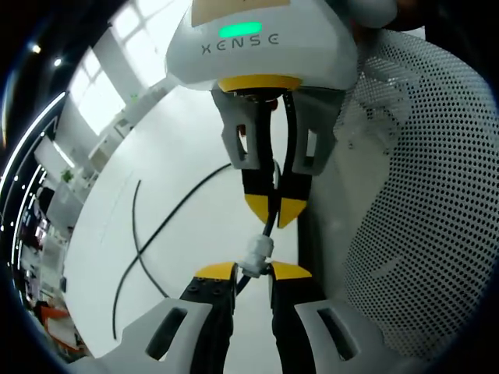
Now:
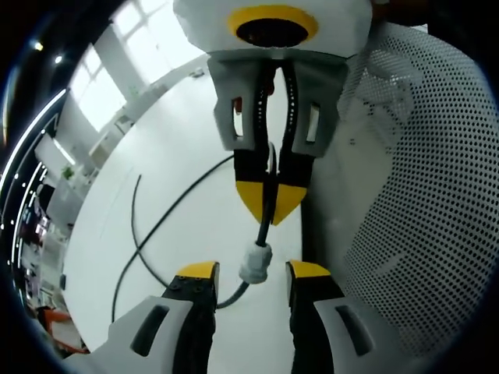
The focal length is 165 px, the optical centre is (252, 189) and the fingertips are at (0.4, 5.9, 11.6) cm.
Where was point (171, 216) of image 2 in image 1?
[172, 222]
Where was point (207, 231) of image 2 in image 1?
[207, 236]
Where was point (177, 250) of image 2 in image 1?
[177, 255]
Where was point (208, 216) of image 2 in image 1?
[209, 221]
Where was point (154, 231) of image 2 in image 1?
[155, 236]
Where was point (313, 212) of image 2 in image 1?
[311, 216]
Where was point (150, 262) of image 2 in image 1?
[150, 267]
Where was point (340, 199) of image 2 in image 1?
[338, 204]
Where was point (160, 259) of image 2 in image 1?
[161, 264]
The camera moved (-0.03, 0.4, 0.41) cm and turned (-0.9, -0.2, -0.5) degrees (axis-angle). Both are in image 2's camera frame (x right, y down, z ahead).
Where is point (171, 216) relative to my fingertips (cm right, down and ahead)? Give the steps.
In image 1: (172, 222)
Lens distortion: small
Corrected for the turn = (172, 222) rotated by (0.9, 0.2, 0.5) degrees = (173, 219)
Parallax in y = 219 - 216 = 3 px, too small to triangulate
Depth by eye ~ 28.7 cm
Right of the camera ~ -15.3 cm
Down from the camera ~ 5.4 cm
From the fingertips = (right, down, depth) - fingertips = (-15.3, 5.4, 28.7) - (0.4, 5.9, 11.6) = (-15.7, -0.5, 17.1) cm
Would closing now pinch that exact spot? no
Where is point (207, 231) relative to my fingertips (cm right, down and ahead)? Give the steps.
In image 1: (207, 236)
Lens distortion: small
Corrected for the turn = (207, 236) rotated by (0.9, 0.2, 0.5) degrees = (207, 233)
Parallax in y = 233 - 231 = 2 px, too small to triangulate
Depth by eye ~ 24.5 cm
Right of the camera ~ -7.0 cm
Down from the camera ~ 6.7 cm
From the fingertips = (right, down, depth) - fingertips = (-7.0, 6.7, 24.5) - (0.4, 5.9, 11.6) = (-7.4, 0.8, 12.9) cm
Would closing now pinch that exact spot? no
